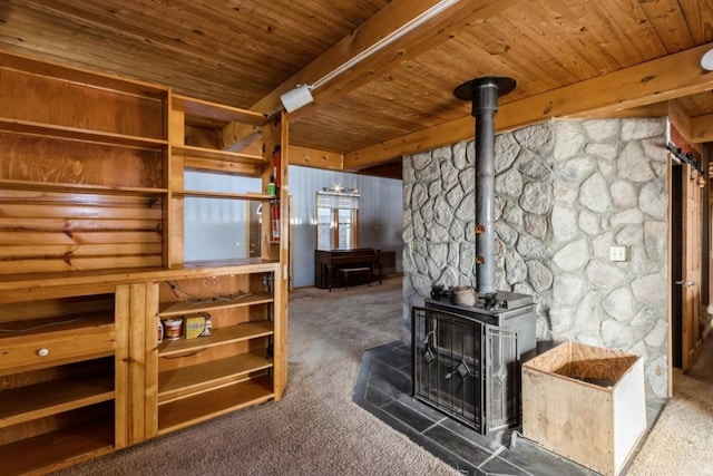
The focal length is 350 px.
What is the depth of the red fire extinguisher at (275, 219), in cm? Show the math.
Edges: (275, 200), (275, 243)
Physical size ≈ 32.5 cm
Size in the image = 243 − 200 = 43 px
Distance from the camera = focal length × physical size / size in the image = 350 × 32.5 / 43 = 264.5 cm
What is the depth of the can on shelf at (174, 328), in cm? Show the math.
Edges: (173, 317), (173, 339)
Physical size ≈ 14.3 cm
Size in the image = 339 − 317 = 22 px
Distance from the camera = focal length × physical size / size in the image = 350 × 14.3 / 22 = 227.5 cm
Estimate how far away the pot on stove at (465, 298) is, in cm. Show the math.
Edges: (451, 296), (477, 297)
Physical size ≈ 17.1 cm
Size in the image = √((477 − 451)² + (297 − 296)²) = 26 px
Distance from the camera = focal length × physical size / size in the image = 350 × 17.1 / 26 = 230.2 cm
